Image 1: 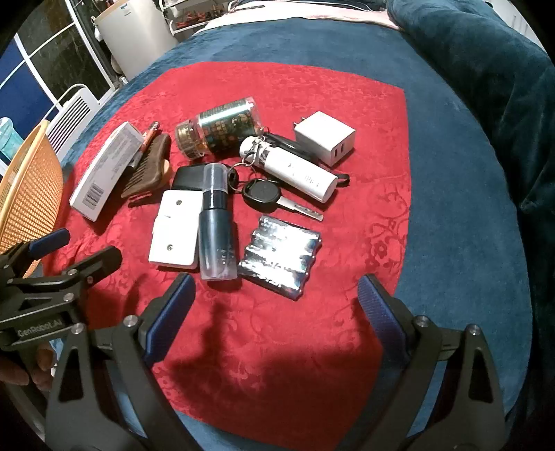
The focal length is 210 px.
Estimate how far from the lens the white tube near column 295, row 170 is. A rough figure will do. 16cm
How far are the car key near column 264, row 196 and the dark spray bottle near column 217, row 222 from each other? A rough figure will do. 4cm
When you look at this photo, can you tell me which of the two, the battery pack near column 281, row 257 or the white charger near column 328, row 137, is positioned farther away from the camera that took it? The white charger
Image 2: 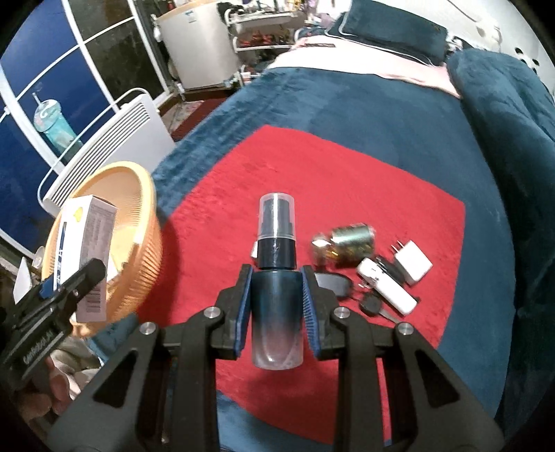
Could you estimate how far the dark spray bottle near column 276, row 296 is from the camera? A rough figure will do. 10cm
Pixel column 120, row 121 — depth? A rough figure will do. 73cm
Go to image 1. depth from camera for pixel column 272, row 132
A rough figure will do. 21cm
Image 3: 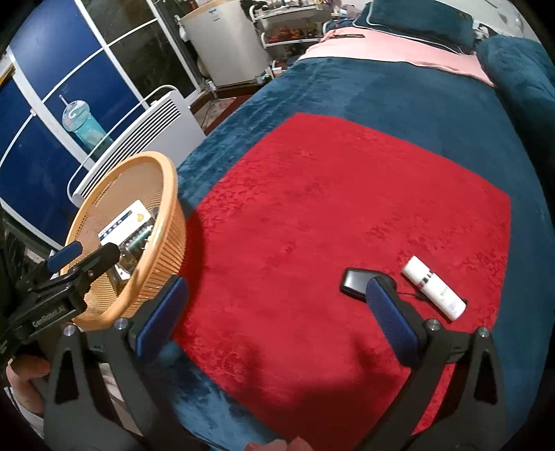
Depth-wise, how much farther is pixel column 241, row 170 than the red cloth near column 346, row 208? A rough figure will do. 7cm
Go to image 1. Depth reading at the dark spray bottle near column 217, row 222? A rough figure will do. 15cm
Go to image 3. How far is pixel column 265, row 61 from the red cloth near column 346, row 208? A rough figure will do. 170cm
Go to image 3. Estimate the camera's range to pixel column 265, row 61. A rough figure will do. 137cm
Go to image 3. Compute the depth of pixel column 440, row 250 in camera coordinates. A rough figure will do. 20cm
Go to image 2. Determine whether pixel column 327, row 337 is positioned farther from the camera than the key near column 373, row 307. No
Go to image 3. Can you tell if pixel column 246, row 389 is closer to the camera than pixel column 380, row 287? No
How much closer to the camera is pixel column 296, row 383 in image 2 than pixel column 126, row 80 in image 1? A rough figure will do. 104cm
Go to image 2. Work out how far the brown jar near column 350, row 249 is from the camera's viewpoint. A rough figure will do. 24cm
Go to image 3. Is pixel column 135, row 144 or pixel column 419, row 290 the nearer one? Pixel column 419, row 290
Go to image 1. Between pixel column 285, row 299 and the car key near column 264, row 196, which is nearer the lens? Pixel column 285, row 299
